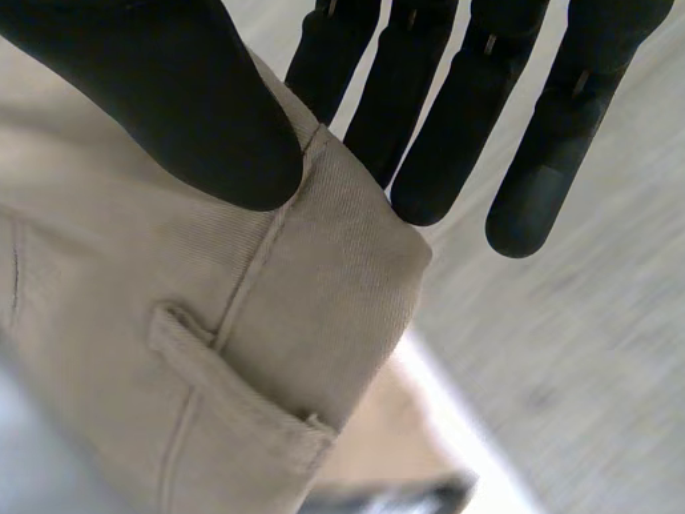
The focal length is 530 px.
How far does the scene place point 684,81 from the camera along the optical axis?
500mm

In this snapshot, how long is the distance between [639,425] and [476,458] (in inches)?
6.23

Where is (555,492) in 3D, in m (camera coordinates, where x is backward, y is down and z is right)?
(-0.507, 0.227, 0.206)

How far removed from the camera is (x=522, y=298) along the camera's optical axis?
1.784 feet

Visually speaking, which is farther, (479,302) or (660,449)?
(479,302)

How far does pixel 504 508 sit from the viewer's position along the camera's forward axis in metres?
0.524

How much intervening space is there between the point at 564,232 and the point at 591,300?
0.073m

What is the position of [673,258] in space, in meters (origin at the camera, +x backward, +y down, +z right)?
(-0.486, 0.002, 0.314)

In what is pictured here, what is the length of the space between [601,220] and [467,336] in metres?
0.181

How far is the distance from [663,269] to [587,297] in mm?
73

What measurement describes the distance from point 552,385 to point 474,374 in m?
0.079

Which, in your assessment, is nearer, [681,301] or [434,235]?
[681,301]

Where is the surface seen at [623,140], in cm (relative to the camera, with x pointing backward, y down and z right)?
(-51.9, -11.8, 28.5)

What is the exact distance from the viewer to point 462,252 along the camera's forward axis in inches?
22.79

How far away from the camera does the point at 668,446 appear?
470 mm

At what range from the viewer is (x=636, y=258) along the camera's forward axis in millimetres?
501

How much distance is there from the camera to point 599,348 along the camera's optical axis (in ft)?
1.660

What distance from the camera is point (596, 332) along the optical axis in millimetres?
509

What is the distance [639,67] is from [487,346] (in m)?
0.328

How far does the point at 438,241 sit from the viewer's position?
0.594 metres
